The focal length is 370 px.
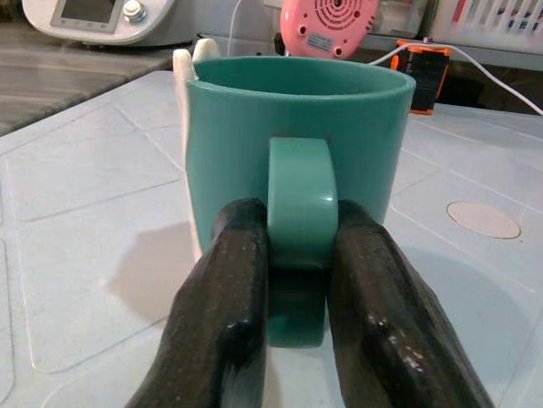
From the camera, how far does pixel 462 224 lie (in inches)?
9.71

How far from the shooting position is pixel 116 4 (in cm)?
62.0

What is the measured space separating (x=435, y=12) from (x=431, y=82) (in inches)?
5.37

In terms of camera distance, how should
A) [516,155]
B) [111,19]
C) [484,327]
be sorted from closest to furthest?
[484,327], [516,155], [111,19]

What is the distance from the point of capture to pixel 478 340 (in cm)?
15.8

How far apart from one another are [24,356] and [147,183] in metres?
0.138

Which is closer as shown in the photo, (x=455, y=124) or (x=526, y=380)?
(x=526, y=380)

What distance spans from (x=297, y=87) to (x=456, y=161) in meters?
0.242

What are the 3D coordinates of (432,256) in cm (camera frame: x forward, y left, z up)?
(21.0, -9.1, -3.0)

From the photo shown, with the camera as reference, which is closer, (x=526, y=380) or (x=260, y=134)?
(x=260, y=134)

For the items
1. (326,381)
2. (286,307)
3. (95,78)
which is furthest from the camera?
(95,78)

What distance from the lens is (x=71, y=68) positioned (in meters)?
0.511

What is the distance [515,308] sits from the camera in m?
0.179

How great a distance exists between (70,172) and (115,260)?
0.111 meters

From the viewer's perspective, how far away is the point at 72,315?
147 mm

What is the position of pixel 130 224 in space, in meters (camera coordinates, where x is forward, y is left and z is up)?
(0.206, 0.079, -0.011)

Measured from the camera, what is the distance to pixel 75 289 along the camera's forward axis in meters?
0.159

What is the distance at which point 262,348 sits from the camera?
64mm

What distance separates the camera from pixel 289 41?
1.615ft

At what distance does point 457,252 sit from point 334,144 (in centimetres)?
15.4

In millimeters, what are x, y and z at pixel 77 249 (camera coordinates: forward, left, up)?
(183, 96, -23)

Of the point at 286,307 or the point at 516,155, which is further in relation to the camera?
the point at 516,155

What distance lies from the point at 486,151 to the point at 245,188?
0.370 metres
